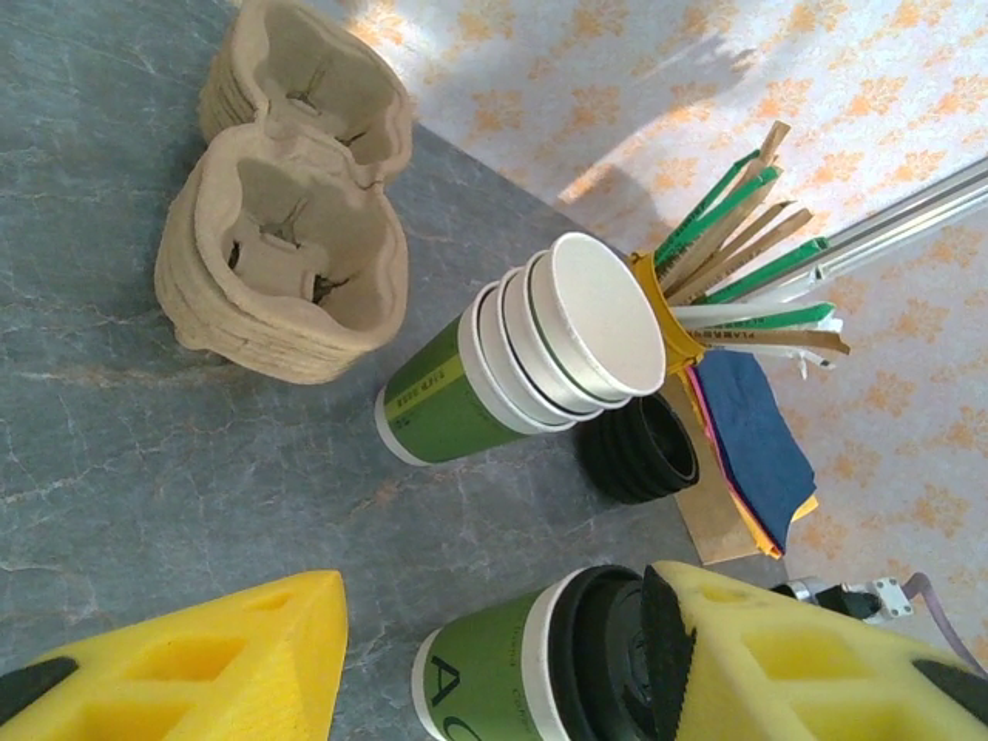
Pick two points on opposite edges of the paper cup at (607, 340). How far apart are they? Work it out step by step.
True size ≈ 8.0 cm
Opposite edges: (552, 247), (640, 394)
Apparent size = √((640 - 552)² + (394 - 247)²) = 171 px
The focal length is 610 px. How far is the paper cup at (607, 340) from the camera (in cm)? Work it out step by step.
Distance from the camera = focal length · true size / apparent size = 610 · 8.0 / 171 = 28.5 cm
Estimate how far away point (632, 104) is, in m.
0.584
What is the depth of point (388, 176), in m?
0.345
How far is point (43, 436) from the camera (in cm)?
25.3
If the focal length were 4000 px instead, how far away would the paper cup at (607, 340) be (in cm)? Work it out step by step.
Distance from the camera = focal length · true size / apparent size = 4000 · 8.0 / 171 = 187.1 cm
